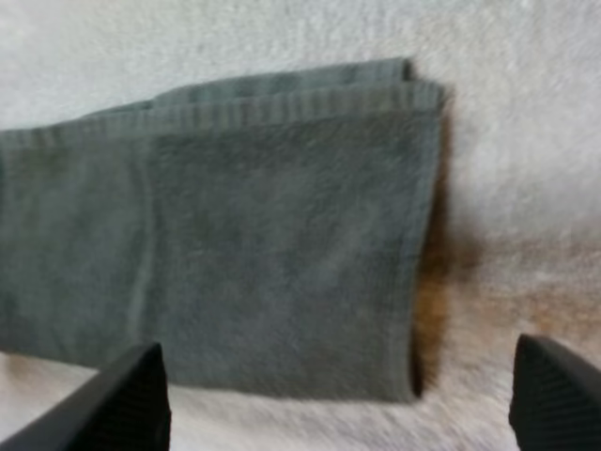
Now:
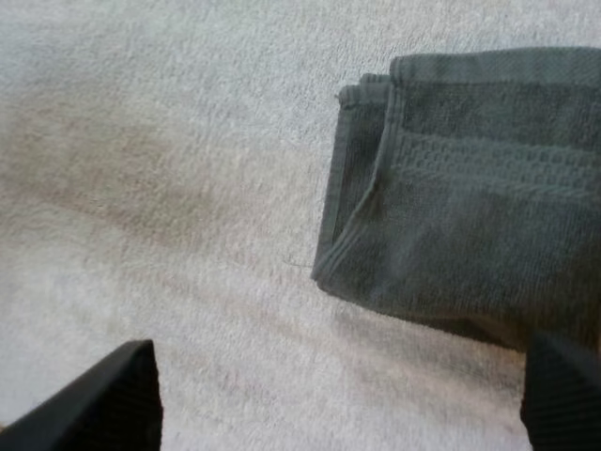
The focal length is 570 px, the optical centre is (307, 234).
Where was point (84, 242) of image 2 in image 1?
out of view
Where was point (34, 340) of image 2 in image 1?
out of view
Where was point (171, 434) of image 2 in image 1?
out of view
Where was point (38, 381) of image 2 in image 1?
out of view
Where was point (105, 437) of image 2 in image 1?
on the gripper
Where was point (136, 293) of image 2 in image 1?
[10, 397]
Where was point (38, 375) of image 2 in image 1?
out of view
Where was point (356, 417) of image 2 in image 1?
out of view
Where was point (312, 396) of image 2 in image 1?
out of view
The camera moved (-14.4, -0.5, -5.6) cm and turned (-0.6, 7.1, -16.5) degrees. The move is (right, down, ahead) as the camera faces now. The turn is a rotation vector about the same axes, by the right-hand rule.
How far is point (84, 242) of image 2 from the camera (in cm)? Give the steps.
Match in image 1: out of view, so can't triangulate
Estimated depth ≈ 44.1 cm
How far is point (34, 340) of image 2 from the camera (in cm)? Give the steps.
Match in image 1: out of view, so can't triangulate
Estimated depth ≈ 45.0 cm
